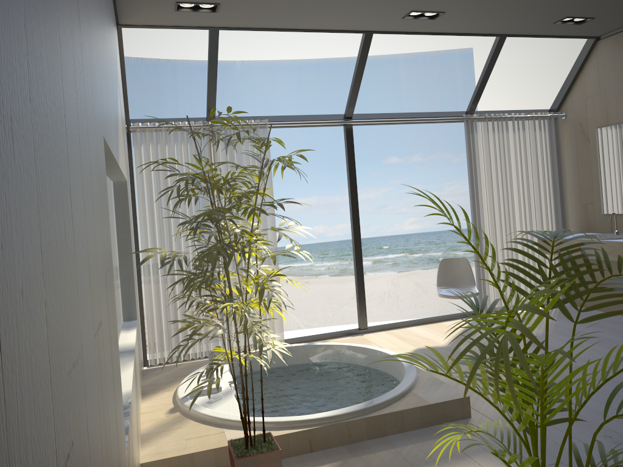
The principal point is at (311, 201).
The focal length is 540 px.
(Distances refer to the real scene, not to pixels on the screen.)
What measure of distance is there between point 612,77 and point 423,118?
1.86m

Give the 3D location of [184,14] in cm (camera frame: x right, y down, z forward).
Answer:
(-93, -137, 394)

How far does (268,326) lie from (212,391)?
4.74ft

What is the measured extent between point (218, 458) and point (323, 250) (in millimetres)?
13090

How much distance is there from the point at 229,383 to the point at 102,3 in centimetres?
255

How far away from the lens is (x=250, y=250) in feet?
7.50

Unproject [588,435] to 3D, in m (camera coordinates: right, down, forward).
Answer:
(1.43, 1.21, 2.79)

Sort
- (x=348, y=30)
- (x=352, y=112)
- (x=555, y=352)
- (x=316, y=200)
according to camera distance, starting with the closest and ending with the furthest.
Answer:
(x=555, y=352)
(x=348, y=30)
(x=352, y=112)
(x=316, y=200)

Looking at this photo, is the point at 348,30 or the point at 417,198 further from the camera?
the point at 417,198

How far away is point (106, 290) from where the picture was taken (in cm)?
132

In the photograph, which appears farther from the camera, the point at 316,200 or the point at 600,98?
the point at 316,200

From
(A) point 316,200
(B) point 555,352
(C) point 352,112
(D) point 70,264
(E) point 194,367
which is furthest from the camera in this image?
(A) point 316,200

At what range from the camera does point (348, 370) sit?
4.10 meters

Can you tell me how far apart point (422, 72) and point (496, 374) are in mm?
15701

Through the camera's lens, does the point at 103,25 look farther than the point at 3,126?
Yes

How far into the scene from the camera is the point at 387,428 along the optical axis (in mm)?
2957

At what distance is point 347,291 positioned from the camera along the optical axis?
622 inches

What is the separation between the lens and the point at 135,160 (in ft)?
15.1

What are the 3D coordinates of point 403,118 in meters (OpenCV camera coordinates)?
(0.93, -0.84, 5.44)

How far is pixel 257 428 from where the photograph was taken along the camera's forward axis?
2.88 meters

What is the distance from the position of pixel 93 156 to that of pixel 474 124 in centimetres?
491

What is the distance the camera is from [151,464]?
259cm

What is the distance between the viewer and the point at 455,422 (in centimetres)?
307
